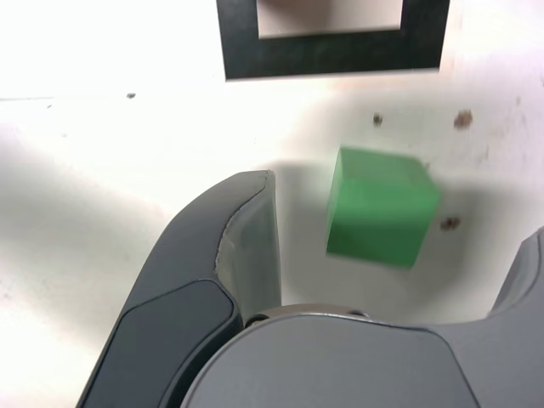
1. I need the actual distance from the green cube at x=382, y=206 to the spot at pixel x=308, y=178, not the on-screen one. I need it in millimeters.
53 mm
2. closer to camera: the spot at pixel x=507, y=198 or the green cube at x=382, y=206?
The green cube at x=382, y=206
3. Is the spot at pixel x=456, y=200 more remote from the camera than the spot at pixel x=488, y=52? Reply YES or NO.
YES
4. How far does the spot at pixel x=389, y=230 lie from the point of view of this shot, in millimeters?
137 mm
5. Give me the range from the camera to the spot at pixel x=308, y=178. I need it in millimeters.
179 mm
